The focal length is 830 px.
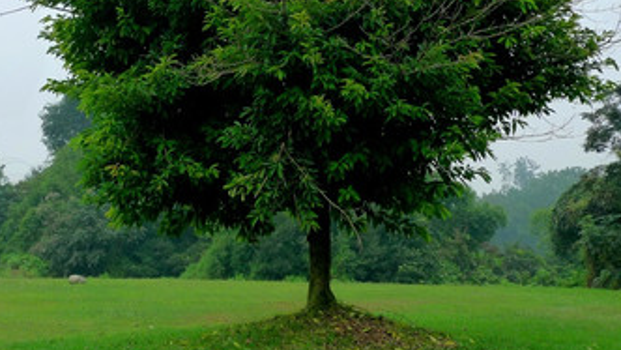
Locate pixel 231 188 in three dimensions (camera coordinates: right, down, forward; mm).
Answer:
(-996, 161, 10407)

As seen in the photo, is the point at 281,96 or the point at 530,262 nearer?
the point at 281,96

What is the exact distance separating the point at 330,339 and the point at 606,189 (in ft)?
78.1

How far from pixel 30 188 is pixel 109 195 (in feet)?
172

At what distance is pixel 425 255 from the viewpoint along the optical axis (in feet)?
141

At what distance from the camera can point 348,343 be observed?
11.7 m

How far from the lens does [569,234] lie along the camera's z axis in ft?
119

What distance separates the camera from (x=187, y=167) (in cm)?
1066

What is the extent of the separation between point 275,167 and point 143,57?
2.76 meters

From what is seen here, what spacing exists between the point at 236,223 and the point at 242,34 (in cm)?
379

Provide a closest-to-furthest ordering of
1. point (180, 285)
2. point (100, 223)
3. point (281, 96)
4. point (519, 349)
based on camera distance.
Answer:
point (281, 96) → point (519, 349) → point (180, 285) → point (100, 223)

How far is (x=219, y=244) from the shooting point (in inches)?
1756

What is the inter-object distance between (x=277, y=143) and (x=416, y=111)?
179cm

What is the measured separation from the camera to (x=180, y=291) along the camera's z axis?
89.3 ft

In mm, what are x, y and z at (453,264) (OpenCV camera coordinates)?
(7621, 4777, 44753)

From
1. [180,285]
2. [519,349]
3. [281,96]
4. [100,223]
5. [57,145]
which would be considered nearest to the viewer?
[281,96]

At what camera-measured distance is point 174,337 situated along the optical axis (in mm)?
13382

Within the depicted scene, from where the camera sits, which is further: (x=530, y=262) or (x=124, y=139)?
(x=530, y=262)

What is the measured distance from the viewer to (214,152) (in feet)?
37.1

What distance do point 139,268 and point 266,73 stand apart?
4039 cm

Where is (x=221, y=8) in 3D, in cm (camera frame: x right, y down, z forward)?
(-109, -204, 1016)

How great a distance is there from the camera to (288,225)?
44.2 metres

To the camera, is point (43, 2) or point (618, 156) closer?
point (43, 2)
